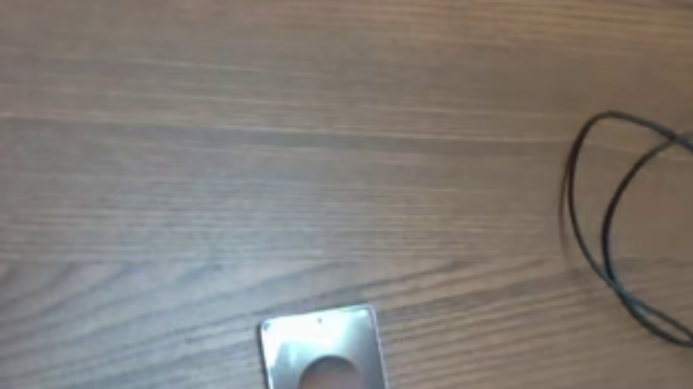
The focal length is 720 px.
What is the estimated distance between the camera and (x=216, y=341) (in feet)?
1.47

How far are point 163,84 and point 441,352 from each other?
0.26 m

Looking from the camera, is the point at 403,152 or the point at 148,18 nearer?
the point at 148,18

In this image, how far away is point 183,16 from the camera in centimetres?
50.2

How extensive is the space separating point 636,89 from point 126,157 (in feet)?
1.47

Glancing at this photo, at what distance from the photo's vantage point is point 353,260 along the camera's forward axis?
496 mm

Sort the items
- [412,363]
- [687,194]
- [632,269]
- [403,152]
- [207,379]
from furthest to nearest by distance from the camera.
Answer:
1. [687,194]
2. [632,269]
3. [403,152]
4. [412,363]
5. [207,379]

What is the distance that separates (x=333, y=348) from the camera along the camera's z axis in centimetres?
46.4

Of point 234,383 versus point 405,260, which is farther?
point 405,260

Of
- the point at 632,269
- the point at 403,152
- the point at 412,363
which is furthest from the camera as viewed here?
the point at 632,269

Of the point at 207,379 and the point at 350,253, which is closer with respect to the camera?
the point at 207,379

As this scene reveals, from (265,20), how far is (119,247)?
19.2 cm

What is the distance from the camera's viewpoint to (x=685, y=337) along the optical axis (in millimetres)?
587

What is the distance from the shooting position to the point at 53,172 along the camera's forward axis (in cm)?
44.3

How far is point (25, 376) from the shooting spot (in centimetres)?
40.6

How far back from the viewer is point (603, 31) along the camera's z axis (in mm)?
648

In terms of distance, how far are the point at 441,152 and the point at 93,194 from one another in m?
0.25

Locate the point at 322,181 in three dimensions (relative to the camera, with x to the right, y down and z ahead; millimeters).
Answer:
(-16, -9, 505)

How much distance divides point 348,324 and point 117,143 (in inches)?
7.29

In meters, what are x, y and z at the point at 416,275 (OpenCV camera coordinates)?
(0.051, 0.059, 0.511)

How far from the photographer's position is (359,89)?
1.761 feet

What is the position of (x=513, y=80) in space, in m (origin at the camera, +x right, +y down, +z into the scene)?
(0.140, -0.095, 0.593)

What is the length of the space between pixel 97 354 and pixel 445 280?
0.24 metres
